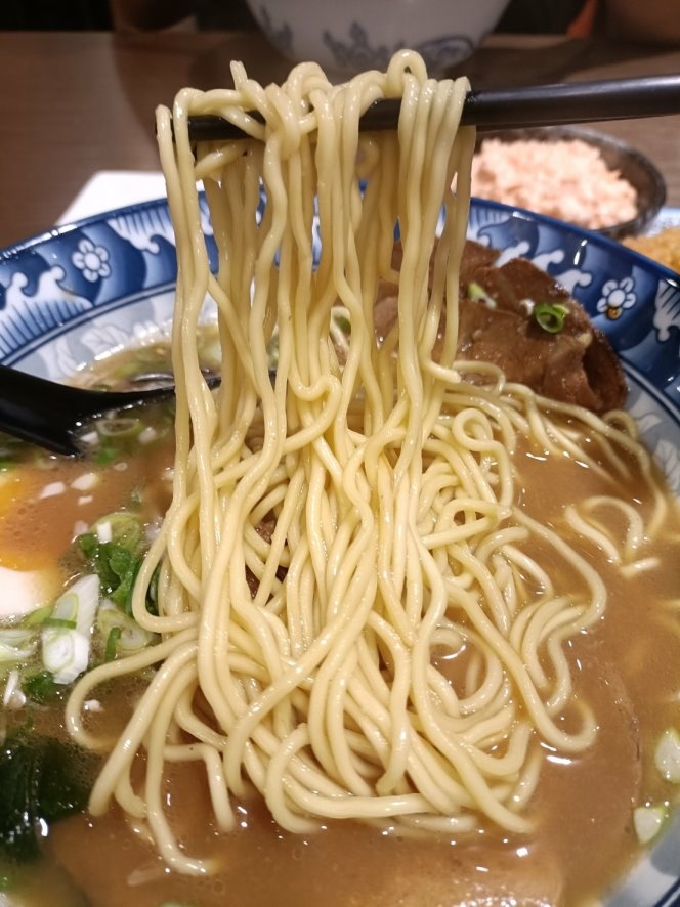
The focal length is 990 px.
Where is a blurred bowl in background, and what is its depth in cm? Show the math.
Position in the image: (570, 177)
Endpoints: (476, 157), (665, 200)
Size in the image = √((665 − 476)² + (200 − 157)²) = 194 px
Real size ≈ 7.2 cm
Depth = focal length × real size / size in the image = 990 × 7.2 / 194 = 36.7 cm
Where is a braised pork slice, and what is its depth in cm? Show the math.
Position in the image: (522, 333)
Endpoints: (393, 257), (625, 386)
Size in the image = √((625 − 393)² + (386 − 257)²) = 265 px
Real size ≈ 8.0 cm
Depth = focal length × real size / size in the image = 990 × 8.0 / 265 = 29.9 cm
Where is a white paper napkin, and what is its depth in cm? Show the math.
Position in the image: (114, 192)
Endpoints: (59, 217), (162, 177)
Size in the image = √((162 − 59)² + (217 − 177)²) = 110 px
Real size ≈ 4.3 cm
Depth = focal length × real size / size in the image = 990 × 4.3 / 110 = 38.7 cm
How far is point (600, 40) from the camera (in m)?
0.50
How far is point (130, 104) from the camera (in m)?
0.45
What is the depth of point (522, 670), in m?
0.23
